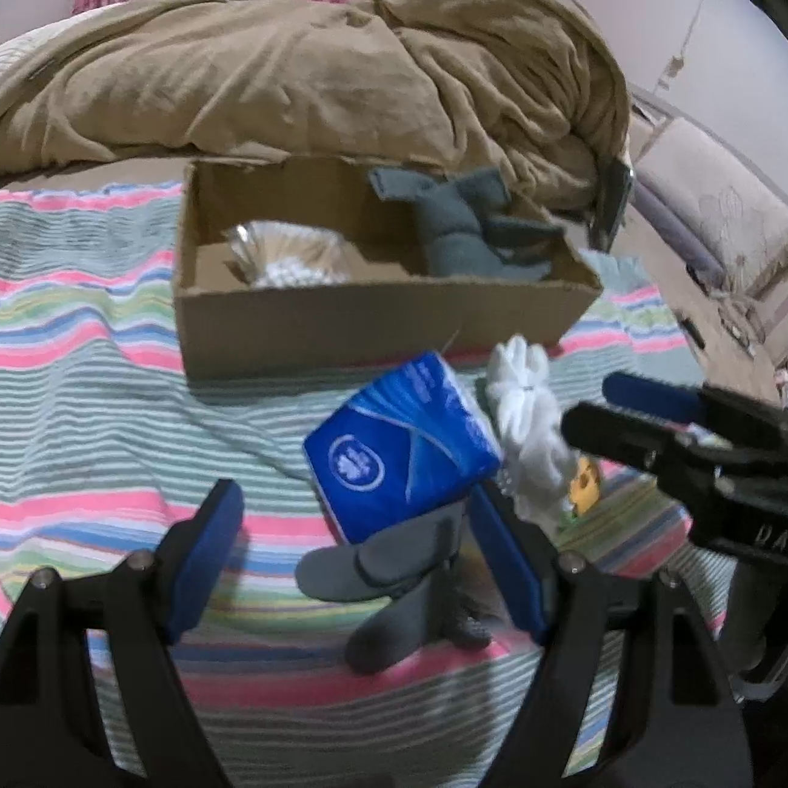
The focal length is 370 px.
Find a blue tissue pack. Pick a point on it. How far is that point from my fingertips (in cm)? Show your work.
Where the fingertips would meet: pixel (351, 488), depth ≈ 13.1 cm
Blue tissue pack: pixel (407, 447), depth ≈ 14.4 cm
Forward = object depth - fingertip depth = 14.4 - 13.1 = 1.3 cm
Right of the fingertips ≈ 2.2 cm
Down from the fingertips ≈ -1.3 cm
Total distance = sqrt(forward^2 + right^2 + down^2) = sqrt(1.3^2 + 2.2^2 + (-1.3)^2) = 2.9 cm
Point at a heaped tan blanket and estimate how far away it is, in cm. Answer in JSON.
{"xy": [404, 94], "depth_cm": 34.6}
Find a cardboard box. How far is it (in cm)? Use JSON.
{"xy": [393, 313], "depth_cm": 16.6}
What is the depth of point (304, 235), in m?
0.202
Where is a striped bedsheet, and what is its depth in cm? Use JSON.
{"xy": [46, 430], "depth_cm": 13.6}
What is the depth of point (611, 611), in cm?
5.6
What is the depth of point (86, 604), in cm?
5.8
